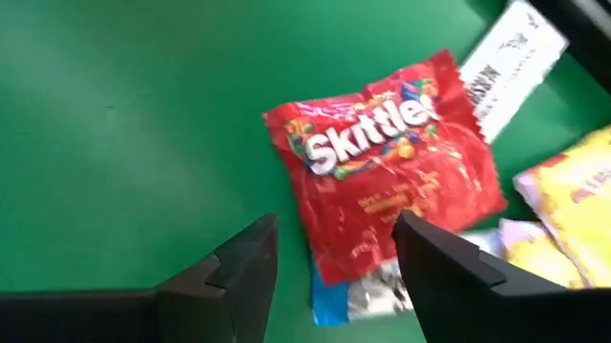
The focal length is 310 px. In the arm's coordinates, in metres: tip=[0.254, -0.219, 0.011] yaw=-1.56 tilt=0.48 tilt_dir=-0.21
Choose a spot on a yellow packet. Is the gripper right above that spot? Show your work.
Yellow packet: at (573, 191)
Going straight down, the gripper lands at: (337, 223)
Error right in the image ≈ 0.108 m
Error up in the image ≈ 0.013 m
Image right, in the arm's axes = (cos(yaw), sin(yaw)) = (cos(-1.56), sin(-1.56)) = (0.011, -1.000)
Image up, in the arm's axes = (-sin(yaw), cos(yaw)) = (1.000, 0.011)
Move = error right · image right + error up · image up = 0.108 · (0.011, -1.000) + 0.013 · (1.000, 0.011) = (0.014, -0.108) m
Goal = tip + move = (0.254, -0.219) + (0.014, -0.108) = (0.268, -0.327) m
Length of the move = √(0.014² + (-0.108)²) = 0.109 m
Lined up (within 0.02 m)? 0.109 ≥ 0.02, so no
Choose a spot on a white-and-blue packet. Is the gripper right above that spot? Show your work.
White-and-blue packet: at (510, 52)
Going straight down, the gripper lands at: (337, 223)
Error right in the image ≈ 0.082 m
Error up in the image ≈ 0.075 m
Image right, in the arm's axes = (cos(yaw), sin(yaw)) = (cos(-1.56), sin(-1.56)) = (0.011, -1.000)
Image up, in the arm's axes = (-sin(yaw), cos(yaw)) = (1.000, 0.011)
Move = error right · image right + error up · image up = 0.082 · (0.011, -1.000) + 0.075 · (1.000, 0.011) = (0.076, -0.081) m
Goal = tip + move = (0.254, -0.219) + (0.076, -0.081) = (0.330, -0.300) m
Length of the move = √(0.076² + (-0.081)²) = 0.111 m
Lined up (within 0.02 m)? 0.111 ≥ 0.02, so no
